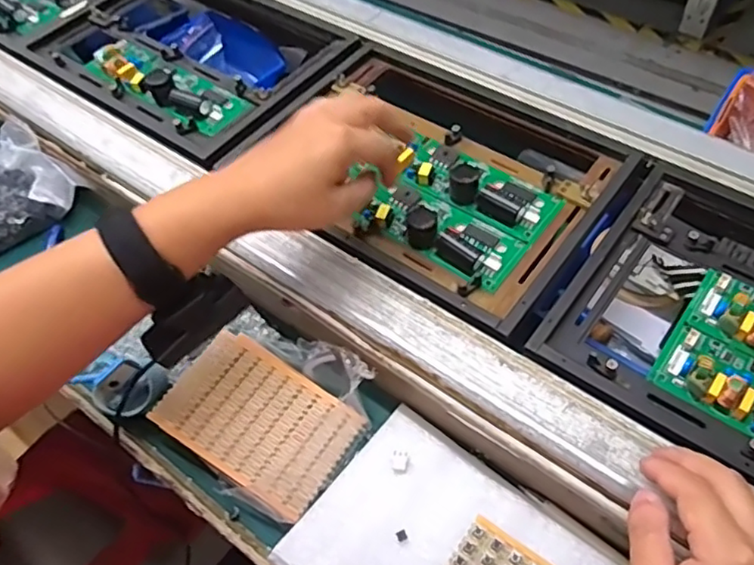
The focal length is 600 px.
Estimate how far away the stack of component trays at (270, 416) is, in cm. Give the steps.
Edge pixels: (187, 368), (330, 479)
Physical size ≈ 13.2 cm
Size in the image = √((330 − 187)² + (479 − 368)²) = 181 px
Distance from the camera = focal length × physical size ÷ size in the image = 600 × 13.2 ÷ 181 = 43.8 cm
